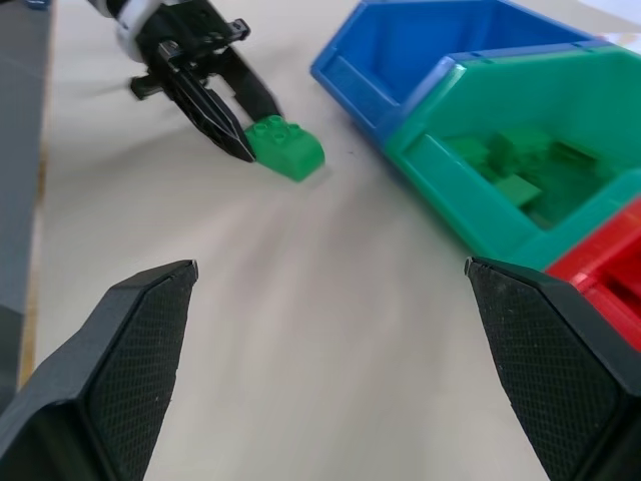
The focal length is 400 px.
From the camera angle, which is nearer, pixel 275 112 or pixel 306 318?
pixel 306 318

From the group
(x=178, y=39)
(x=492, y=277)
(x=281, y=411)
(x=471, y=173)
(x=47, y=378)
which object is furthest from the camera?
(x=178, y=39)

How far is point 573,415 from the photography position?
63 mm

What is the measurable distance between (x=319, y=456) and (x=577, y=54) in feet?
0.917

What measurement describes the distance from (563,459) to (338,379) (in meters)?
0.116

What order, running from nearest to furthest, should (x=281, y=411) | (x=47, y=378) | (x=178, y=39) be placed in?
(x=47, y=378), (x=281, y=411), (x=178, y=39)

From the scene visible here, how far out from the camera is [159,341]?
77mm

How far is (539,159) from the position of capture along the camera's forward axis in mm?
264

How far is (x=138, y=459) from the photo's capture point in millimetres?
67

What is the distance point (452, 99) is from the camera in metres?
0.228

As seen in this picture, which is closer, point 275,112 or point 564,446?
point 564,446

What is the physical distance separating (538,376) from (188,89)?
25.6cm

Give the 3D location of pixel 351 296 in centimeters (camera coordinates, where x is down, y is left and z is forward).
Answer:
(2.9, -1.9, 20.5)

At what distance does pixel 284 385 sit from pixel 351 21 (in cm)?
26.2

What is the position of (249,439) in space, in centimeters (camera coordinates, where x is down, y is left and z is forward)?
(7.9, 2.6, 15.5)

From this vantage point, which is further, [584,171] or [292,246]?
[584,171]

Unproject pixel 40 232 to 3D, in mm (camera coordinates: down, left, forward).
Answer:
(-4, 153, 217)

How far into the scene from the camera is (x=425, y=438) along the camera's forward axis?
0.511 ft

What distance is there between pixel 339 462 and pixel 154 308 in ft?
0.363

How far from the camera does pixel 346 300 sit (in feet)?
0.667

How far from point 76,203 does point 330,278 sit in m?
0.157

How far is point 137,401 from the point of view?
6.7 centimetres

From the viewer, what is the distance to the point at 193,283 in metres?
0.101
